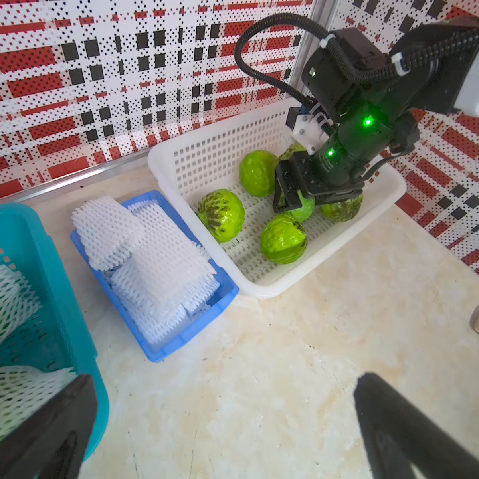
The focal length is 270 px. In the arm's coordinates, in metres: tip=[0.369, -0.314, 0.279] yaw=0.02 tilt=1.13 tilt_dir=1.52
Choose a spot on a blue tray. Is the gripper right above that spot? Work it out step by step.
Blue tray: pixel (182, 340)
Where the gripper would land: (194, 435)
Offset right in the image: about -0.020 m
Offset up in the image: about 0.077 m
Image right, in the arm's axes = (cos(yaw), sin(yaw)) = (cos(0.02), sin(0.02)) = (1.000, 0.020)
Image up, in the arm's axes = (-sin(yaw), cos(yaw)) = (-0.020, 1.000)
Move = offset right * image right + offset up * image up = -0.020 * (1.000, 0.020) + 0.077 * (-0.020, 1.000) = (-0.022, 0.077) m
Target = tip + move = (0.369, -0.314) + (-0.022, 0.077) = (0.347, -0.237) m
Length of the move = sqrt((-0.022)^2 + 0.077^2) = 0.080 m
Lined up (within 0.02 m)? 0.080 >= 0.02, so no
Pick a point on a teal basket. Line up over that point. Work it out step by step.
Teal basket: pixel (6, 240)
Where the gripper would land: (194, 435)
Offset right in the image: about -0.232 m
Offset up in the image: about 0.170 m
Image right, in the arm's axes = (cos(yaw), sin(yaw)) = (cos(0.02), sin(0.02)) = (1.000, 0.020)
Image up, in the arm's axes = (-sin(yaw), cos(yaw)) = (-0.020, 1.000)
Move = offset right * image right + offset up * image up = -0.232 * (1.000, 0.020) + 0.170 * (-0.020, 1.000) = (-0.235, 0.165) m
Target = tip + move = (0.369, -0.314) + (-0.235, 0.165) = (0.134, -0.149) m
Length of the move = sqrt((-0.235)^2 + 0.165^2) = 0.287 m
Lined up to begin with (within 0.02 m)? 0.287 >= 0.02, so no
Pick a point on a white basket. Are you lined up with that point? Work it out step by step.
White basket: pixel (195, 162)
Where the gripper would land: (194, 435)
Offset right in the image: about -0.022 m
Offset up in the image: about 0.345 m
Image right, in the arm's axes = (cos(yaw), sin(yaw)) = (cos(0.02), sin(0.02)) = (1.000, 0.020)
Image up, in the arm's axes = (-sin(yaw), cos(yaw)) = (-0.020, 1.000)
Move = offset right * image right + offset up * image up = -0.022 * (1.000, 0.020) + 0.345 * (-0.020, 1.000) = (-0.029, 0.345) m
Target = tip + move = (0.369, -0.314) + (-0.029, 0.345) = (0.340, 0.031) m
Length of the move = sqrt((-0.029)^2 + 0.345^2) = 0.346 m
Lined up (within 0.02 m)? 0.346 >= 0.02, so no
